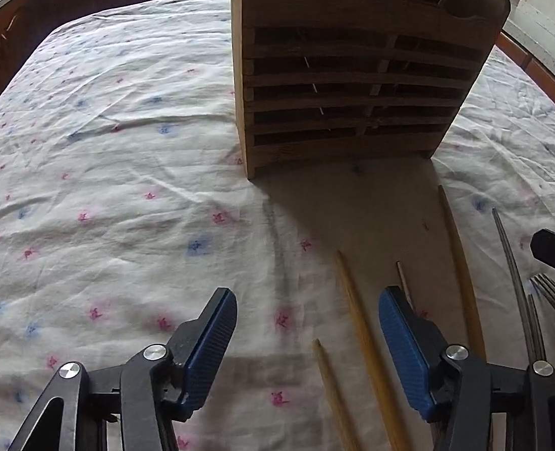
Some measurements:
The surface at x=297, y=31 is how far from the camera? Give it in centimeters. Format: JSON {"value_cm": 11.4}
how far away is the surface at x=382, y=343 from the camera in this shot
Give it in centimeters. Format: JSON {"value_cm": 13.9}
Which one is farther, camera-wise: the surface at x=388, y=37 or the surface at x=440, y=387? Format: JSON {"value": "surface at x=388, y=37"}
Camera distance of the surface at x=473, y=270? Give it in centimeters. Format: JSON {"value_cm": 16.2}
